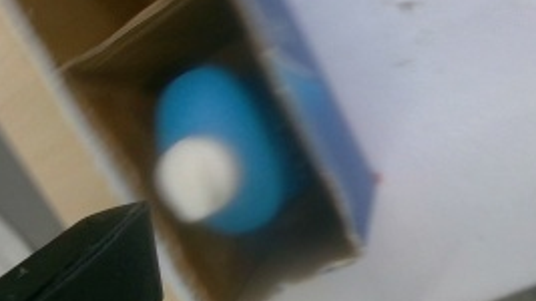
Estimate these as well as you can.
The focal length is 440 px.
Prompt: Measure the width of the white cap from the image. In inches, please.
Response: 1.4 inches

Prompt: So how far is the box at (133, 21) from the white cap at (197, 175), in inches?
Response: 3.6 inches

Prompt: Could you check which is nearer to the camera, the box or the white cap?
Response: the white cap

